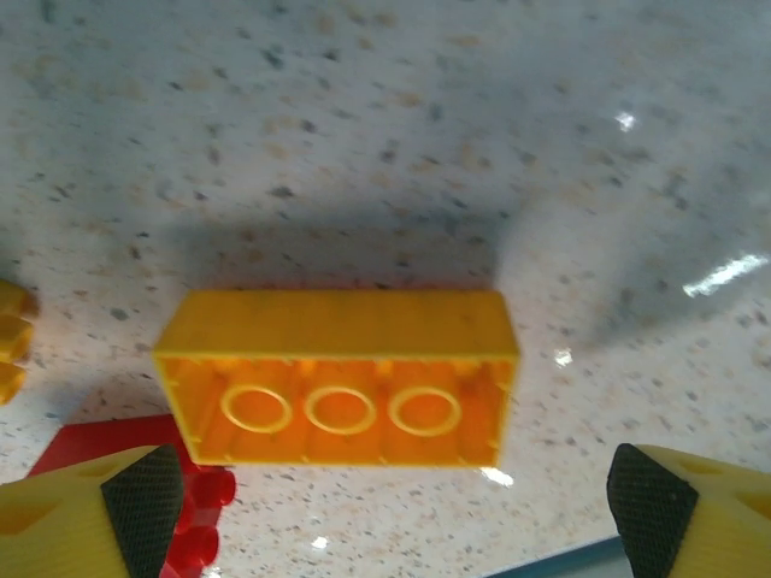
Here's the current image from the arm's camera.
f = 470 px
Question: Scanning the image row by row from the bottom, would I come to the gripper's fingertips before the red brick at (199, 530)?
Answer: No.

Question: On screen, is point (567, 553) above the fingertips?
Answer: No.

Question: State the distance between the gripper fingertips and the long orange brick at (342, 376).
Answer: It's 2cm.

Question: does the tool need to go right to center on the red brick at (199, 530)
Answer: No.

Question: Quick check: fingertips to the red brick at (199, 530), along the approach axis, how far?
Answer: The red brick at (199, 530): 1cm.

